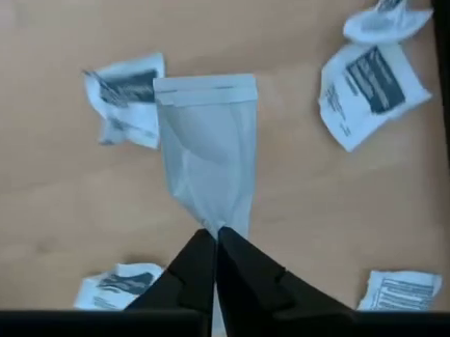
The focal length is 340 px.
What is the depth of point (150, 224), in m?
0.224
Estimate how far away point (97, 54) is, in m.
0.199
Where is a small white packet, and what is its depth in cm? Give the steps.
Position in the image: (402, 290)
Endpoints: (367, 290), (438, 292)
Apparent size = √((438 - 367)² + (292 - 290)²) = 71 px
Actual size ≈ 4.7 cm
Depth = focal length × actual size / apparent size = 340 × 4.7 / 71 = 22.5 cm
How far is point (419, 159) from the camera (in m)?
0.206
